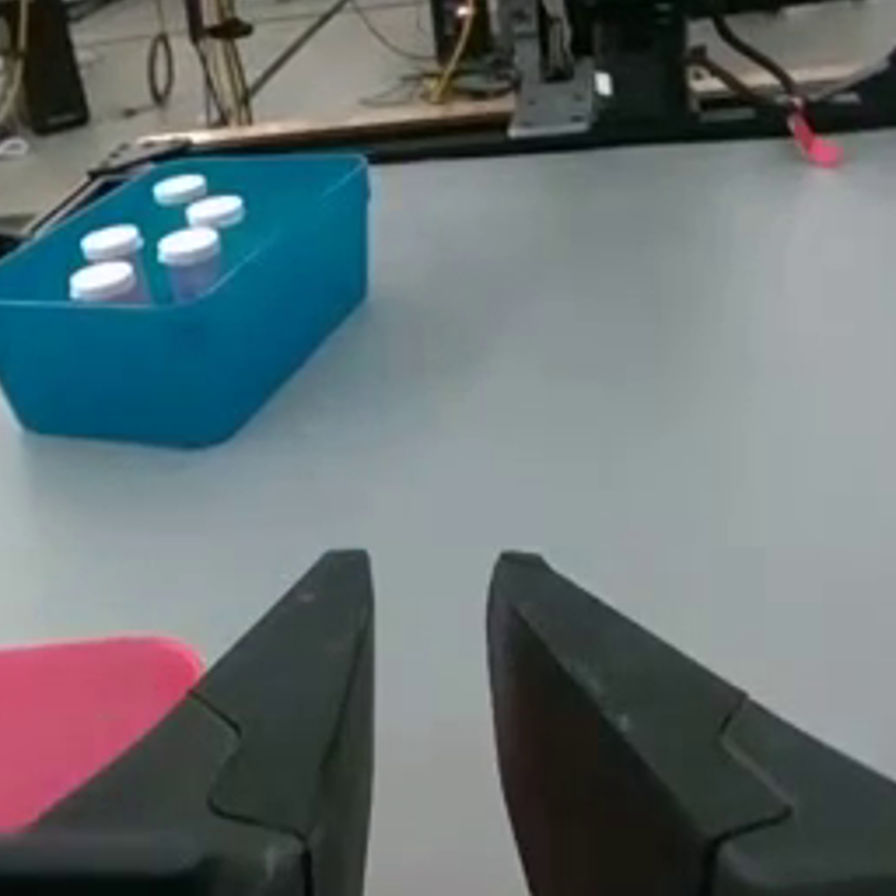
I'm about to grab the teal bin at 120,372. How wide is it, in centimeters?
About 20 centimeters.
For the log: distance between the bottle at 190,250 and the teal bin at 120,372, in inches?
About 3 inches.
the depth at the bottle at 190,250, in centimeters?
About 52 centimeters.
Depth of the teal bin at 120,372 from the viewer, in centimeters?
About 48 centimeters.
